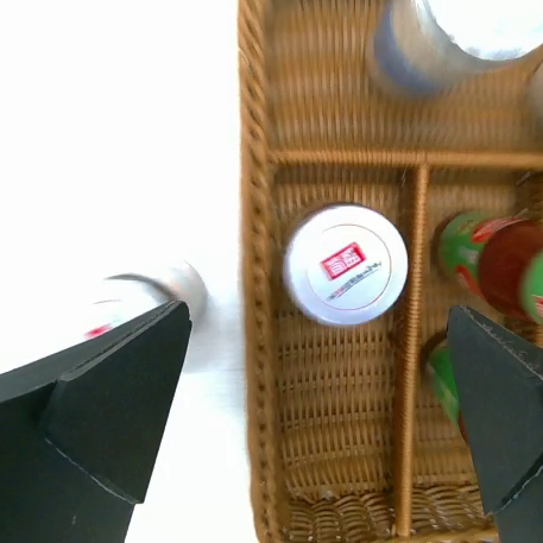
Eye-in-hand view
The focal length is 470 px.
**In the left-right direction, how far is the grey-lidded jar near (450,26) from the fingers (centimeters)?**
4.9 centimetres right

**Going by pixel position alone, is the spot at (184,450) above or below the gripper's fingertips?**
below

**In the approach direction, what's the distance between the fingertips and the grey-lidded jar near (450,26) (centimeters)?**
9.4 centimetres

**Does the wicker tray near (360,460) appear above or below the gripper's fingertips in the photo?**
below

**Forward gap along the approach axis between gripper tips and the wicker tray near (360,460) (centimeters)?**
2.9 centimetres

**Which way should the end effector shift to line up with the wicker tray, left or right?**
right

